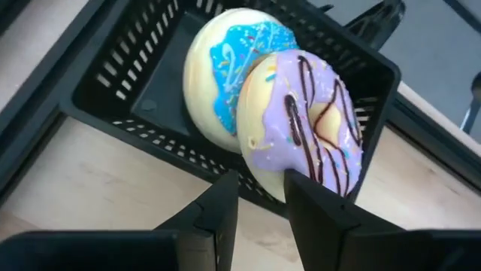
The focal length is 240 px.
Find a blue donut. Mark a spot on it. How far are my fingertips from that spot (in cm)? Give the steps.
Where the fingertips would meet: at (264, 180), depth ≈ 11.0 cm
Blue donut: at (251, 41), depth ≈ 12.1 cm
Forward = object depth - fingertip depth = 12.1 - 11.0 = 1.1 cm
Right of the fingertips ≈ -0.5 cm
Down from the fingertips ≈ -6.7 cm
Straight-line distance = sqrt(forward^2 + right^2 + down^2) = sqrt(1.1^2 + (-0.5)^2 + (-6.7)^2) = 6.8 cm
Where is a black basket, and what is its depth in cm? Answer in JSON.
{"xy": [121, 79], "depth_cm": 14.3}
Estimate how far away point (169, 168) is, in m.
0.166
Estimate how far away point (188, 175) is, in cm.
16.9
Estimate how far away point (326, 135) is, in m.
0.112
